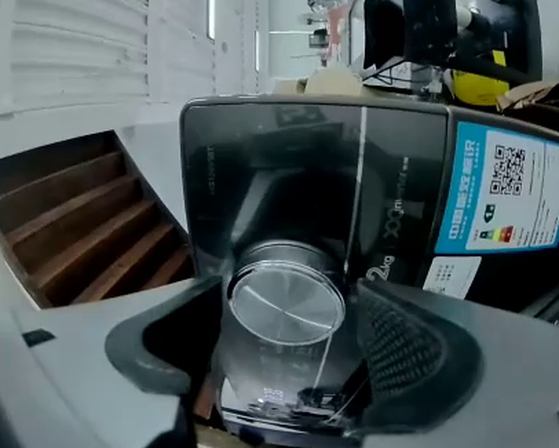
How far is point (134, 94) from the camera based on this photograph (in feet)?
5.58

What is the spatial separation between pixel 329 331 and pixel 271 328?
36mm

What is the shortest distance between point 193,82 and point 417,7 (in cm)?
350.2

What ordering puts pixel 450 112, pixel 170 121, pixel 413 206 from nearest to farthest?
pixel 450 112, pixel 413 206, pixel 170 121

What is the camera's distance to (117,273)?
1.25 m

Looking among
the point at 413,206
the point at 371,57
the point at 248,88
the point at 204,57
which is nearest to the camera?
the point at 413,206

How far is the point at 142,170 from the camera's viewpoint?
1679 mm

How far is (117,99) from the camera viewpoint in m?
1.52

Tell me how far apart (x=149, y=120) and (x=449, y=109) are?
83.96 inches

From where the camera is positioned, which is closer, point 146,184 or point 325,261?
point 325,261

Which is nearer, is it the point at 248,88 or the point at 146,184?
the point at 146,184

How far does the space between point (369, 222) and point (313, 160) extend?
4.9 cm

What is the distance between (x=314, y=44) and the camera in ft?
13.68

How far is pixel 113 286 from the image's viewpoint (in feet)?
3.87

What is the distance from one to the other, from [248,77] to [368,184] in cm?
584.6

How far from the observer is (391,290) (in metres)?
0.08

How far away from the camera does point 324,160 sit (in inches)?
3.81

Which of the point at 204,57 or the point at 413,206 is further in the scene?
the point at 204,57

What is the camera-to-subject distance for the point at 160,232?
5.558 feet

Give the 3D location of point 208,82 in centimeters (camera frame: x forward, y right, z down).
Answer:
(314.0, -135.4, -256.1)

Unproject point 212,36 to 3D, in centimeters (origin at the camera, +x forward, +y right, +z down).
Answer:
(233.4, -109.7, -286.6)

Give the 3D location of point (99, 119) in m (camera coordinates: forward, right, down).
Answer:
(1.206, -1.451, -0.749)

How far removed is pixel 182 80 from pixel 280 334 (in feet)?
11.37
